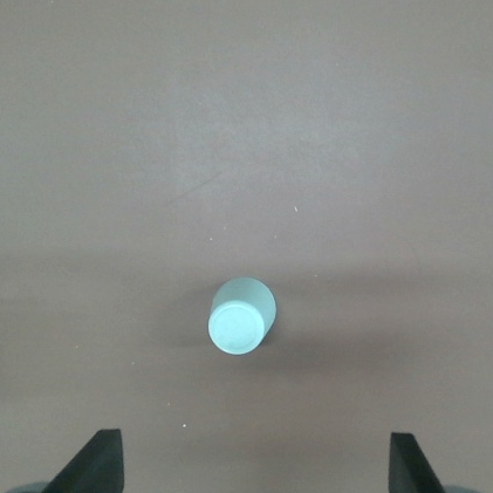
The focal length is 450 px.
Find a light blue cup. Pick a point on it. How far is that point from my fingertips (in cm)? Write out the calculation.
Where the fingertips would meet: pixel (261, 443), depth ≈ 16.4 cm
Light blue cup: pixel (242, 314), depth ≈ 44.9 cm
Ahead = object depth - fingertip depth = 44.9 - 16.4 = 28.5 cm
Right of the fingertips ≈ -3.7 cm
Down from the fingertips ≈ -2.4 cm
Straight-line distance = √(ahead² + right² + down²) = √(28.5² + (-3.7)² + (-2.4)²) = 28.8 cm
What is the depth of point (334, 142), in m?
0.504
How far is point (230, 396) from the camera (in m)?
0.555
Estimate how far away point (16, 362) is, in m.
0.547
